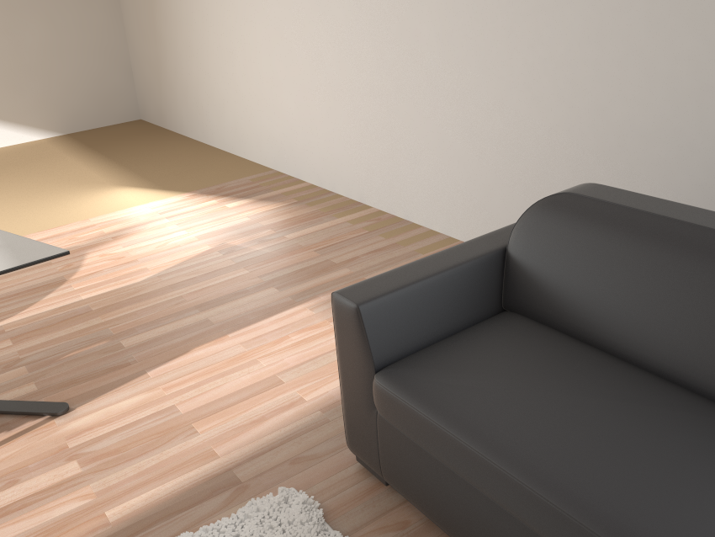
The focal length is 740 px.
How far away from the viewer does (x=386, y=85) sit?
14.6ft

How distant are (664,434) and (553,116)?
1.96 metres

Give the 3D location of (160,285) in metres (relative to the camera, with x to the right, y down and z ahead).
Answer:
(-1.09, 0.09, 4.08)

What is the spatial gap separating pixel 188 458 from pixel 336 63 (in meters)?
2.97

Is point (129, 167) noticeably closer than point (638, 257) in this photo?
No

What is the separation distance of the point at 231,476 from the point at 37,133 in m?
6.44

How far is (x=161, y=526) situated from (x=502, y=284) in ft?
4.42

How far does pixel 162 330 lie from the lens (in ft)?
11.8

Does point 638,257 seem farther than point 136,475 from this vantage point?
No

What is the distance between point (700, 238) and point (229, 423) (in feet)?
5.83

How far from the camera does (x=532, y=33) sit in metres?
3.40

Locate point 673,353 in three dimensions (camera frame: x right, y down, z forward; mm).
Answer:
(849, 226, 2042)

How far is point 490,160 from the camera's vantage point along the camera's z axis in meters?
3.91

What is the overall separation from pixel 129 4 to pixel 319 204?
414 centimetres

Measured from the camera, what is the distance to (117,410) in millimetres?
3014

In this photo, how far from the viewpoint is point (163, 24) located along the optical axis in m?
7.07

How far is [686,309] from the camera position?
203 centimetres

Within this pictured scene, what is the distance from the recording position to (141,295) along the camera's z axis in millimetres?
3985

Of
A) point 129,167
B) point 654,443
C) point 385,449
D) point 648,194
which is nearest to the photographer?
point 654,443

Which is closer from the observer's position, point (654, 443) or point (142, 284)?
point (654, 443)

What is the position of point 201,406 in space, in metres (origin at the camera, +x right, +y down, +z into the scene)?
(-0.62, 0.54, 2.99)

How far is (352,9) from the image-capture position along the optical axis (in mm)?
4482

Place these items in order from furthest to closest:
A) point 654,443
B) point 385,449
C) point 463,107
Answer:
point 463,107, point 385,449, point 654,443
